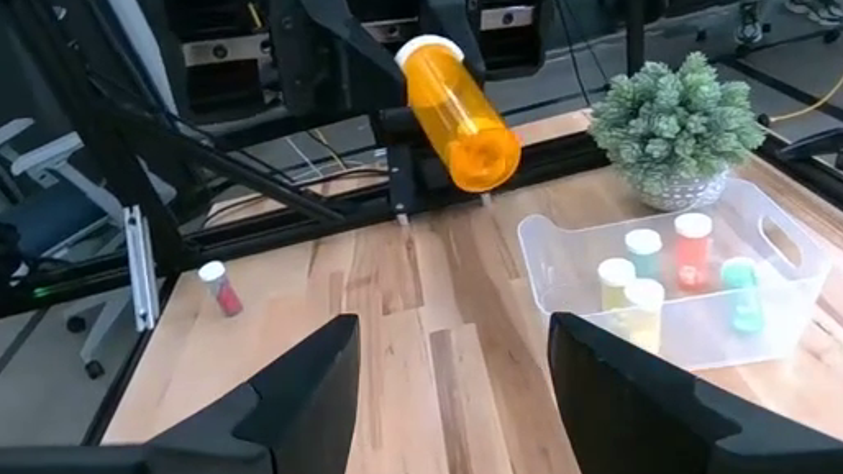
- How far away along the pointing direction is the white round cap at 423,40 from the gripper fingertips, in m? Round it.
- around 0.11 m
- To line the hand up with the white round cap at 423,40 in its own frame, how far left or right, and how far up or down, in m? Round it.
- left: 0.01 m; up: 0.06 m
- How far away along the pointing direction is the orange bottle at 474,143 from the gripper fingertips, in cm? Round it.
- around 6 cm
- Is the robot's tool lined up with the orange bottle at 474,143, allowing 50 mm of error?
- yes
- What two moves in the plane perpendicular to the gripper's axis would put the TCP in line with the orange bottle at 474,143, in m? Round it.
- right: 0.01 m; up: 0.03 m
